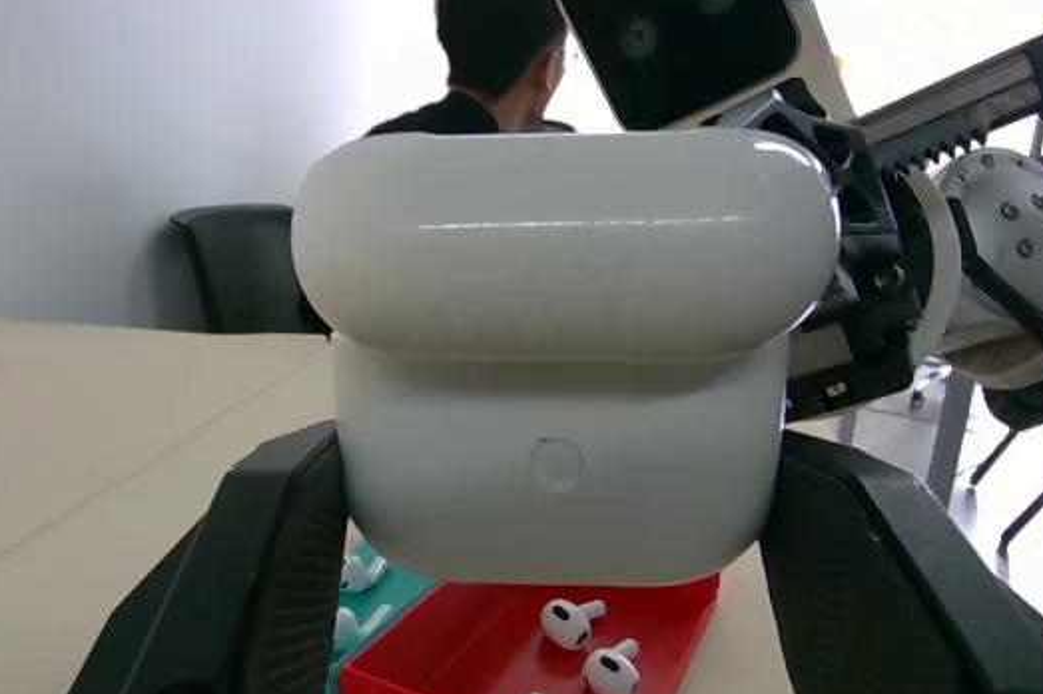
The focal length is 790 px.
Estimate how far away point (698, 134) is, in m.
0.076
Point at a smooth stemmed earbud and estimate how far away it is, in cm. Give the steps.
Location: (567, 625)
Edges: (540, 623), (590, 625)
Size in the image = √((590 - 540)² + (625 - 623)²) = 50 px
Physical size ≈ 1.8 cm
Distance = focal length × physical size / size in the image = 790 × 1.8 / 50 = 28.4 cm
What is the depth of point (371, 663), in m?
0.245
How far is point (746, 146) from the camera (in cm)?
7.4
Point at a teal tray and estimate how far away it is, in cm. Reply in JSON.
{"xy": [385, 591], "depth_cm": 30.4}
